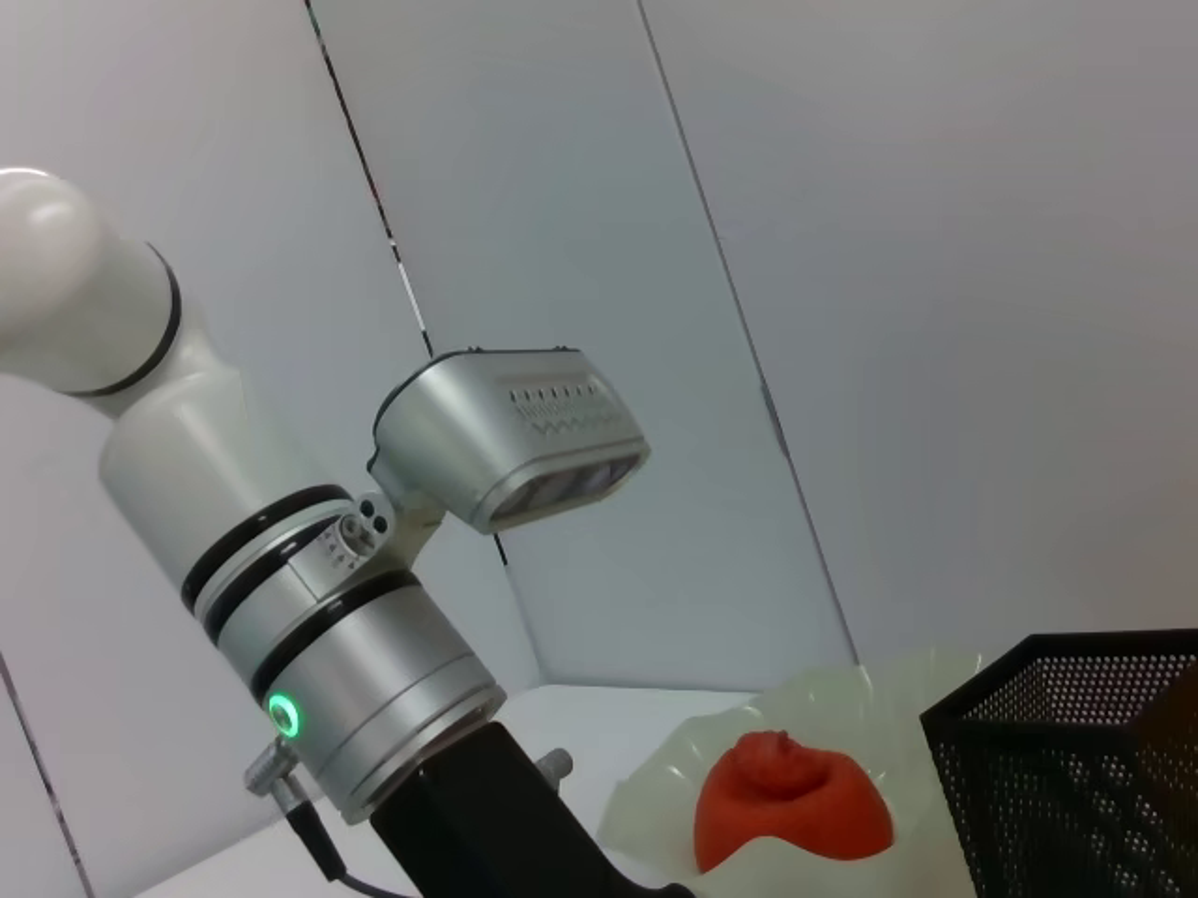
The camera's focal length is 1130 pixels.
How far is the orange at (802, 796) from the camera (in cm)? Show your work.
True size ≈ 8.1 cm
Edge pixels: (696, 805), (877, 790)
Apparent size = √((877 - 696)² + (805 - 790)²) = 182 px
Distance from the camera = focal length · true size / apparent size = 1130 · 8.1 / 182 = 50.3 cm
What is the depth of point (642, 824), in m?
0.54
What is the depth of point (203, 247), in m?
0.92
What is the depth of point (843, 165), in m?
0.61
